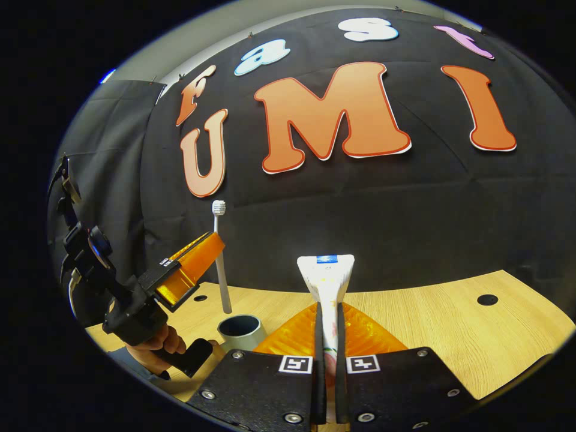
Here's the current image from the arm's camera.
- measured distance the spot at (363, 343) to the cup at (239, 330) (centimetres): 30
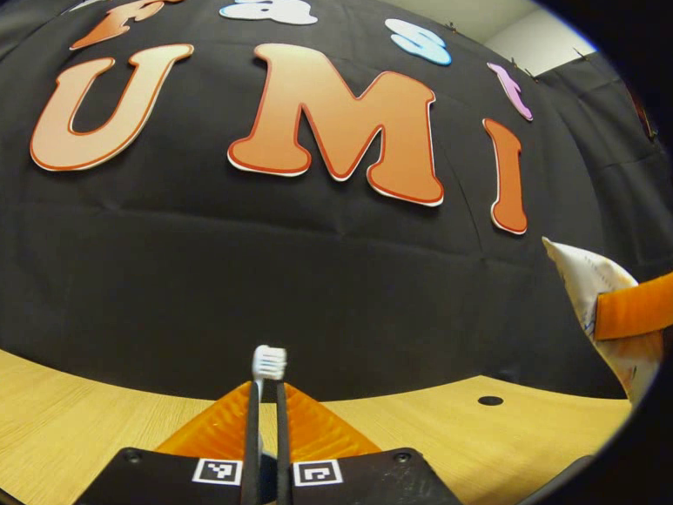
- measured distance the spot at (507, 270) to the spot at (106, 261) (centimetres): 85
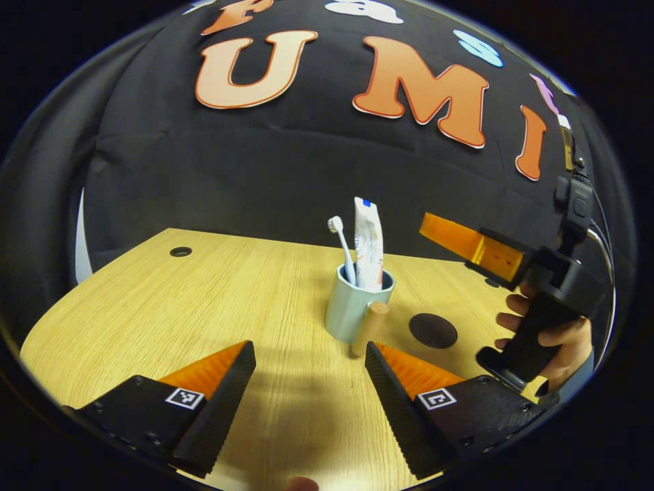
- measured distance the worktop at (202, 301) to the coaster at (433, 330) (centimetres): 40
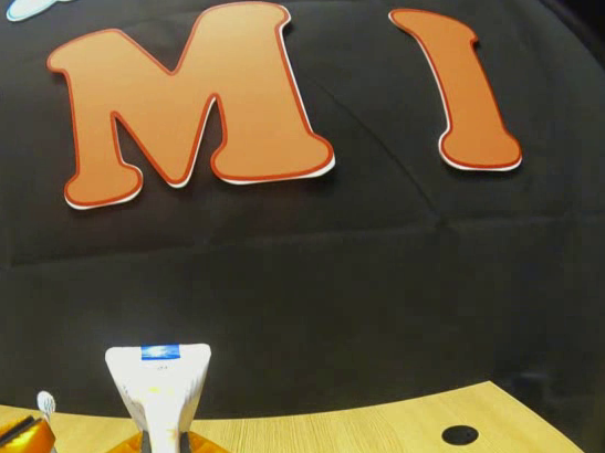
- measured distance the white toothpaste at (159, 386) to the spot at (388, 235) (centimetres): 37
